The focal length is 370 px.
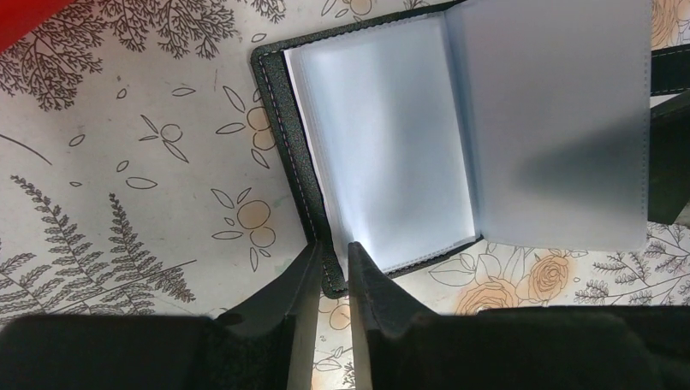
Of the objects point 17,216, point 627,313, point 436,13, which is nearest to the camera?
point 627,313

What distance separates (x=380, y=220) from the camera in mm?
154

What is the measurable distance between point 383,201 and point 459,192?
3.5cm

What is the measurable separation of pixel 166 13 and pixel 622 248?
176 mm

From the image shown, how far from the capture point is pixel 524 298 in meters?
0.19

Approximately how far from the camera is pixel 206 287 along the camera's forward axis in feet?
0.47

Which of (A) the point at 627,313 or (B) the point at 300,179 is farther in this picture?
(B) the point at 300,179

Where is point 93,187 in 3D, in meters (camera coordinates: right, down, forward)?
(-0.087, -0.002, 0.125)

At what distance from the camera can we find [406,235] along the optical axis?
158 millimetres

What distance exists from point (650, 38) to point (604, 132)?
1.13 inches

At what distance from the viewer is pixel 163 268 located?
13.6 centimetres

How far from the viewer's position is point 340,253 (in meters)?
0.15

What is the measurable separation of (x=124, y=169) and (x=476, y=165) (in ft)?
0.44

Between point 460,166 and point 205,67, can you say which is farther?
point 460,166

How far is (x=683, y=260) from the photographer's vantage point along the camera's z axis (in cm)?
22.5

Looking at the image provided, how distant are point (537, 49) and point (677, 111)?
4.5 centimetres

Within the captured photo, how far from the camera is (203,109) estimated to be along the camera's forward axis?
131 mm

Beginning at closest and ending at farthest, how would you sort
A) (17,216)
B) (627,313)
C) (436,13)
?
(627,313) < (17,216) < (436,13)

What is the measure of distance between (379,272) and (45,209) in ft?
0.37

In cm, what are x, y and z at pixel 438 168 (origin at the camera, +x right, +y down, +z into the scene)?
(3.9, -1.1, 15.6)

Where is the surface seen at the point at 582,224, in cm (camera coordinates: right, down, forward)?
(8.7, 1.1, 13.5)

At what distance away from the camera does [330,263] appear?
0.15 meters

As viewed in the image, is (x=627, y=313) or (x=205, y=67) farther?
(x=205, y=67)
